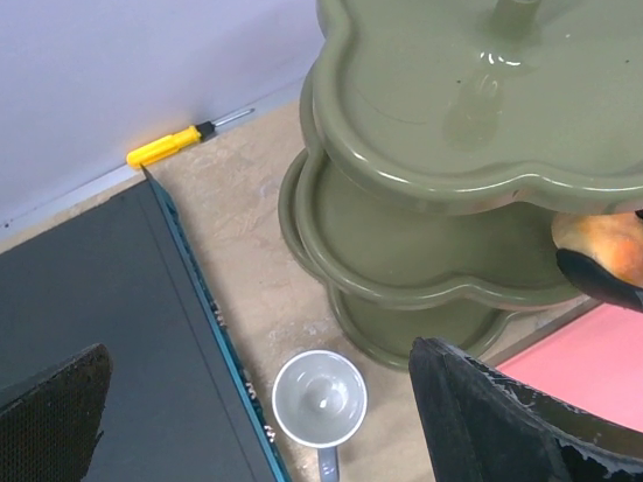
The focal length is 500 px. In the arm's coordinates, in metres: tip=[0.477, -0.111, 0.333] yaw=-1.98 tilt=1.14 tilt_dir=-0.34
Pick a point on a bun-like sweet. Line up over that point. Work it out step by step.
Bun-like sweet: at (615, 239)
Where the gripper would land: (327, 393)
Error right in the image ≈ 0.153 m
Error up in the image ≈ 0.065 m
Image right, in the arm's axes = (cos(yaw), sin(yaw)) = (cos(-1.98), sin(-1.98)) = (-0.398, -0.917)
Image up, in the arm's axes = (-sin(yaw), cos(yaw)) = (0.917, -0.398)
Move = error right * image right + error up * image up = 0.153 * (-0.398, -0.917) + 0.065 * (0.917, -0.398) = (-0.001, -0.166) m
Goal = tip + move = (0.477, -0.111) + (-0.001, -0.166) = (0.476, -0.277) m
Distance to move = sqrt((-0.001)^2 + (-0.166)^2) = 0.166 m
Already lined up (within 0.02 m)? 0.166 >= 0.02, so no
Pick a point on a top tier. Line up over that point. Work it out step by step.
Top tier: at (553, 102)
Where the gripper would land: (327, 393)
Error right in the image ≈ 0.118 m
Error up in the image ≈ 0.119 m
Image right, in the arm's axes = (cos(yaw), sin(yaw)) = (cos(-1.98), sin(-1.98)) = (-0.398, -0.917)
Image up, in the arm's axes = (-sin(yaw), cos(yaw)) = (0.917, -0.398)
Move = error right * image right + error up * image up = 0.118 * (-0.398, -0.917) + 0.119 * (0.917, -0.398) = (0.062, -0.156) m
Goal = tip + move = (0.477, -0.111) + (0.062, -0.156) = (0.539, -0.267) m
Distance to move = sqrt(0.062^2 + (-0.156)^2) = 0.168 m
Already lined up (within 0.02 m)? 0.168 >= 0.02, so no
